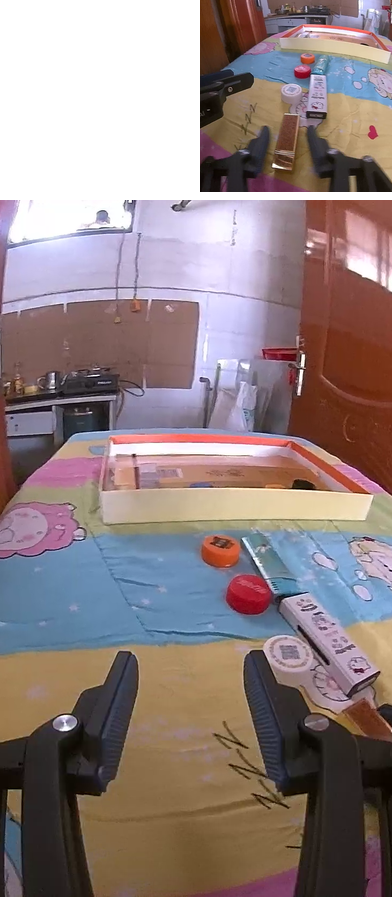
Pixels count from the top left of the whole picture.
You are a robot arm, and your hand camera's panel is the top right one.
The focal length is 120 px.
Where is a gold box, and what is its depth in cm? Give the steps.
Location: (286, 141)
Edge pixels: (276, 140), (296, 143)
Size in the image = √((296 - 276)² + (143 - 140)²) = 20 px
Actual size ≈ 1.8 cm
Depth = focal length · actual size / size in the image = 120 · 1.8 / 20 = 10.8 cm
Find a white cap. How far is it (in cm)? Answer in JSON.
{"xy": [291, 93], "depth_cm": 15.7}
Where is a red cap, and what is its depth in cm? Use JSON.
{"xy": [302, 71], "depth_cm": 19.4}
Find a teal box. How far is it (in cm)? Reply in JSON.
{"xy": [321, 64], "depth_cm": 20.9}
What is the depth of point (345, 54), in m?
0.26
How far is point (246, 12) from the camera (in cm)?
30.3
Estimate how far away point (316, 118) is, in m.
0.14
